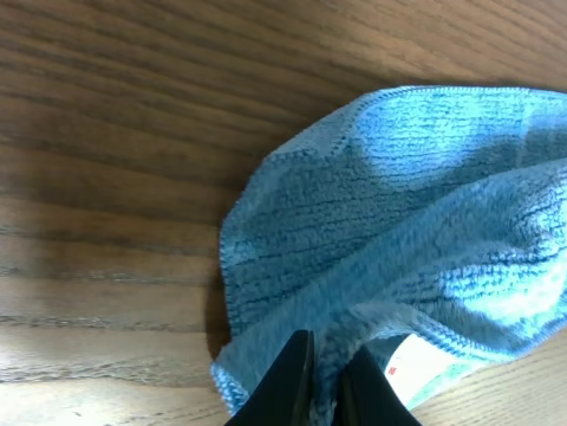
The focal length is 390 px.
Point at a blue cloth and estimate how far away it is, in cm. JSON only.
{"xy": [466, 207], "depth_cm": 15.3}
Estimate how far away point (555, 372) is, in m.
0.266
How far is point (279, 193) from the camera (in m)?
0.127
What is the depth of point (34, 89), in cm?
9.3
